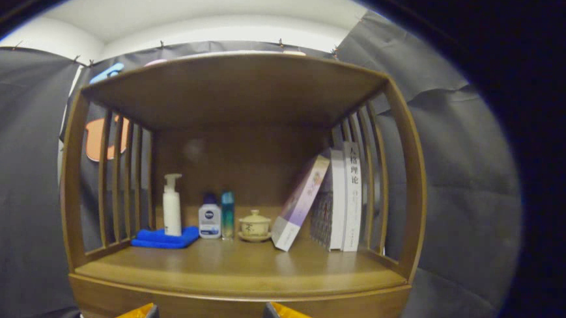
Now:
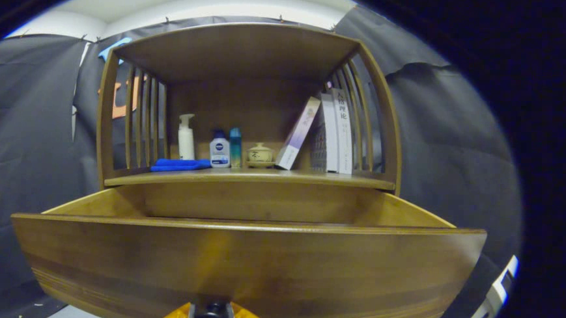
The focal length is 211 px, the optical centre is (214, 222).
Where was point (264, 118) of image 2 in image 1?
[262, 176]
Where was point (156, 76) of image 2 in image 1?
[139, 121]
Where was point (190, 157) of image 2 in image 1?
[176, 228]
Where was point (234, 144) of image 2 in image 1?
[226, 211]
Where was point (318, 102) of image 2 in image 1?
[326, 162]
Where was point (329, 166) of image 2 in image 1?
[333, 243]
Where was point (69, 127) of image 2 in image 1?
[55, 166]
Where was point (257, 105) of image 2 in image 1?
[254, 160]
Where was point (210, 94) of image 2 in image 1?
[200, 146]
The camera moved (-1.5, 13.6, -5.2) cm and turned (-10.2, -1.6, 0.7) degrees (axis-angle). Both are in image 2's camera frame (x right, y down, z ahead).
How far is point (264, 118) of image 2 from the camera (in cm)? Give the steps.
Match in image 1: (262, 176)
Lens distortion: too large to triangulate
Depth by eye ≈ 56.9 cm
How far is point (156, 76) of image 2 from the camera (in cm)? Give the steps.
Match in image 1: (139, 121)
Lens distortion: too large to triangulate
Depth by eye ≈ 47.4 cm
